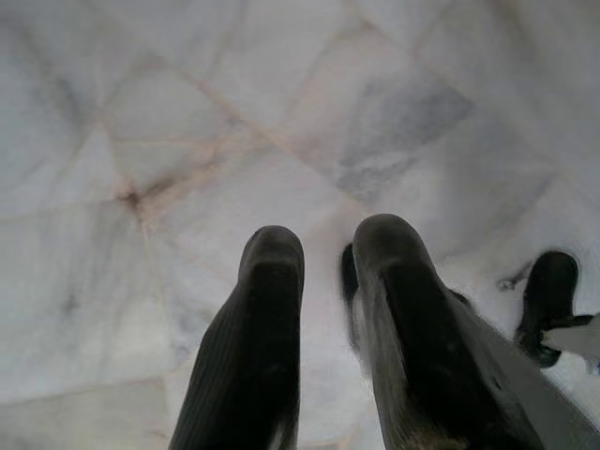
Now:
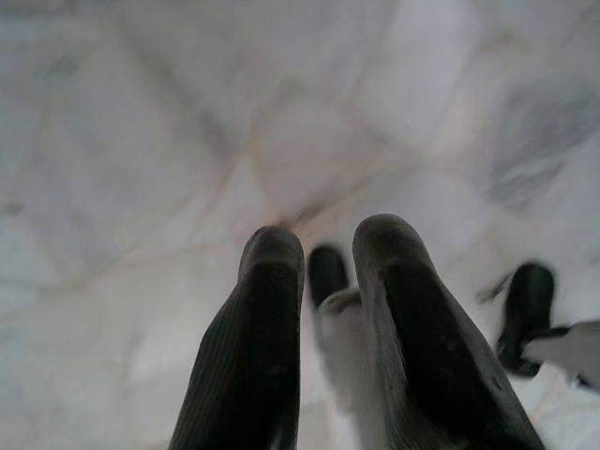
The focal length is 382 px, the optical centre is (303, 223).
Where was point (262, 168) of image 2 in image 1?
[115, 139]
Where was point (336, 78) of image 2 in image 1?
[193, 55]
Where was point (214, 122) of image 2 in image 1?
[70, 89]
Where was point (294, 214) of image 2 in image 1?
[145, 187]
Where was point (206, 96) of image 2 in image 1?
[65, 63]
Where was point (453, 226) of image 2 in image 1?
[300, 211]
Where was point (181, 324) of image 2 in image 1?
[27, 288]
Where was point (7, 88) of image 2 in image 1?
out of view
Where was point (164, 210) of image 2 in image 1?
[16, 173]
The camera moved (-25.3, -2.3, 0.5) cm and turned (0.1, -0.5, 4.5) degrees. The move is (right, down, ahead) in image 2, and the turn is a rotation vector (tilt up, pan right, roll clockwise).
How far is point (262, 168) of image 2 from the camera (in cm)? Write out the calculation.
Match in image 1: (115, 139)
Lens distortion: small
With the camera's turn undone = (115, 139) rotated by (-0.1, 0.5, -4.5) degrees = (113, 155)
Parallax in x = 113 - 262 = -149 px
Pixels from centre = 113 - 303 = -190 px
Depth = (focal length * move right - pixels from centre * move ahead) / parallax = (382 * (-25.3) - (-190) * 0.5) / (-149) = (-9664.6 - (-95)) / (-149) = -9569.6 / (-149) = 64.2 cm
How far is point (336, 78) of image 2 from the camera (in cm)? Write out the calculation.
Match in image 1: (193, 55)
Lens distortion: small
With the camera's turn undone = (193, 55) rotated by (-0.1, 0.5, -4.5) degrees = (184, 65)
Parallax in x = 184 - 336 = -152 px
Pixels from centre = 184 - 303 = -119 px
Depth = (focal length * move right - pixels from centre * move ahead) / parallax = (382 * (-25.3) - (-119) * 0.5) / (-152) = (-9664.6 - (-59.5)) / (-152) = -9605.1 / (-152) = 63.2 cm
